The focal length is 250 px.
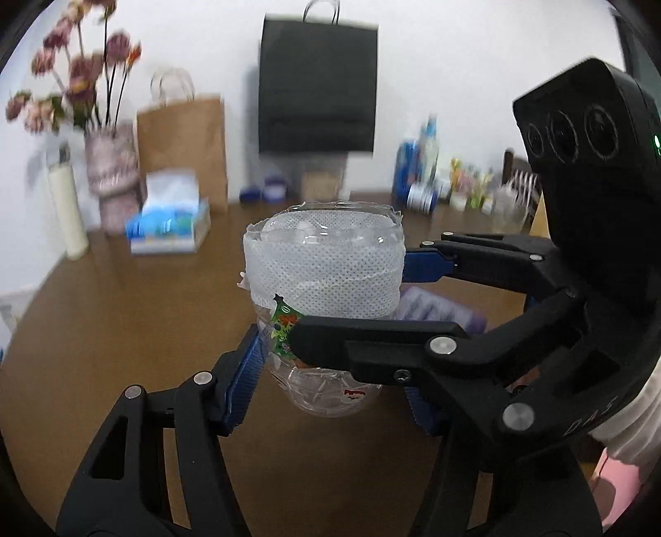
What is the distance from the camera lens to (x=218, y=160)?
491 millimetres

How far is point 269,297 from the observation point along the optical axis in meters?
0.082

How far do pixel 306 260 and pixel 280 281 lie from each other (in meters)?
0.011

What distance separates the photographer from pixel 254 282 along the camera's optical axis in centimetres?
8.5

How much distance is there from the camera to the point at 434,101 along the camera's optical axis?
2.160 ft

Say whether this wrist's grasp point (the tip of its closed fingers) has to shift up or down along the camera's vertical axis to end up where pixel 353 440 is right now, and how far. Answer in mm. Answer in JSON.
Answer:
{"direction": "down", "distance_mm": 95}

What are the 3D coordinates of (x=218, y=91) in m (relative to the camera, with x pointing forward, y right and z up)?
(0.457, -0.260, 0.402)

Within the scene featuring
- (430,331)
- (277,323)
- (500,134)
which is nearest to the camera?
(430,331)

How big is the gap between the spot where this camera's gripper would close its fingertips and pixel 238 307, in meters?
0.177

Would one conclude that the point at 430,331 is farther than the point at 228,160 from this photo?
No

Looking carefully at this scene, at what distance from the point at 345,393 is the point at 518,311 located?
1.071 ft

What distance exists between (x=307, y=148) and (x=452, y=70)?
2.107 ft

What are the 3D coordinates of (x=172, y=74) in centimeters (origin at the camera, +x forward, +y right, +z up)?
(38.2, -36.4, 43.9)

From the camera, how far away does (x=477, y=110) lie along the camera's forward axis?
2.375ft

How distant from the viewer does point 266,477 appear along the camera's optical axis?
4.83 inches

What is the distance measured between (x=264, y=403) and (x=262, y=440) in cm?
3.3

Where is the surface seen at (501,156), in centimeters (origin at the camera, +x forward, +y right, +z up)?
(88.3, 77.7, 48.0)

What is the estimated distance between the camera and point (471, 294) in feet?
1.049

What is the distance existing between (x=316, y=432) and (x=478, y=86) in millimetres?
1109

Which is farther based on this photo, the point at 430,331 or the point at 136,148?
the point at 136,148

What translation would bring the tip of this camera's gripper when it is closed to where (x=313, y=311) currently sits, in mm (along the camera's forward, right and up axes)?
(-50, -5, 19)

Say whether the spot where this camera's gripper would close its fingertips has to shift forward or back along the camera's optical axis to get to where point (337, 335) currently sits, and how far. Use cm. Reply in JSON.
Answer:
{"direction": "back", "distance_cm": 6.0}

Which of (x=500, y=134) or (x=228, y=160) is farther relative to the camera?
(x=500, y=134)

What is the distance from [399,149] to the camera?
0.714 m

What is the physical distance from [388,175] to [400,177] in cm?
4.1

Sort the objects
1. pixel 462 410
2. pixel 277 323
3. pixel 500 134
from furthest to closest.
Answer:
pixel 500 134 > pixel 277 323 > pixel 462 410

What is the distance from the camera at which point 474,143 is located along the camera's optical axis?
0.797 metres
